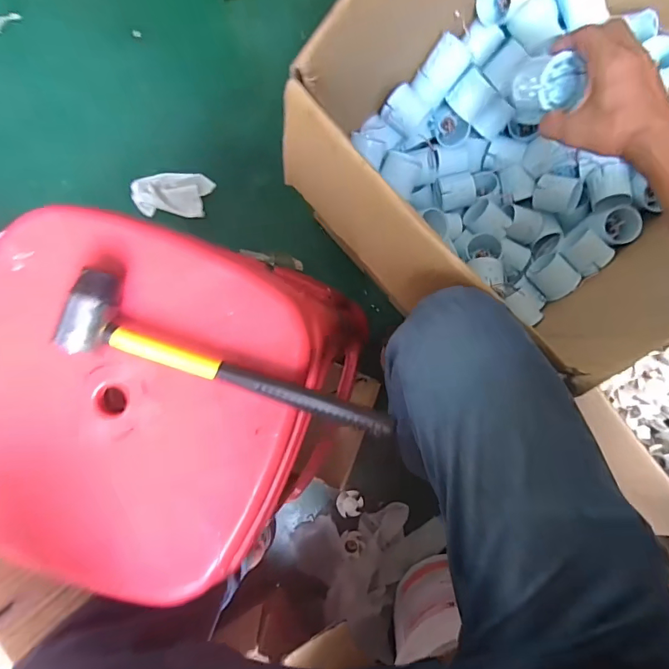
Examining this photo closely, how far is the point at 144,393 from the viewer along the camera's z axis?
342 mm

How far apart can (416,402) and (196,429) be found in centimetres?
17.1

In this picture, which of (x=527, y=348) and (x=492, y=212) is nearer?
(x=527, y=348)

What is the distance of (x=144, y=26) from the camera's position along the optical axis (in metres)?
0.792

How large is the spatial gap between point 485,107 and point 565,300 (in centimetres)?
29.7

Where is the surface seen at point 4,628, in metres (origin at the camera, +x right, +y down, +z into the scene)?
(-0.309, 0.275, 0.415)

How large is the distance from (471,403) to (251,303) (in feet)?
0.589

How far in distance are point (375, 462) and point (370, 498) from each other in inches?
2.40

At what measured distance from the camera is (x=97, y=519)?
1.075ft

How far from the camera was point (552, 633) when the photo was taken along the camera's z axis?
1.044ft

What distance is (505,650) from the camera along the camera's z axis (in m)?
0.339

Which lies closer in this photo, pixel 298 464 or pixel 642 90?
pixel 642 90

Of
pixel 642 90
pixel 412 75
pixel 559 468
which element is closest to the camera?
pixel 559 468

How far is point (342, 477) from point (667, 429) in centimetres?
47.9

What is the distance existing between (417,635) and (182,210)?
2.457 feet

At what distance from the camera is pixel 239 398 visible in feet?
1.107

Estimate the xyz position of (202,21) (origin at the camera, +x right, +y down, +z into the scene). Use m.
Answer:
(-0.233, -0.554, 0.784)

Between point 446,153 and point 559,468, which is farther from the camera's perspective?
point 446,153

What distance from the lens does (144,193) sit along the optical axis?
76.2 cm

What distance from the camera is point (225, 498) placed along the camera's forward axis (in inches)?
13.11

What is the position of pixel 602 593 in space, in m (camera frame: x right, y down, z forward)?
(0.185, 0.179, 0.306)

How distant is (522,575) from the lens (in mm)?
322

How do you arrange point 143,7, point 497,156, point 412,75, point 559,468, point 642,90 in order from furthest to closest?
point 143,7, point 497,156, point 412,75, point 642,90, point 559,468
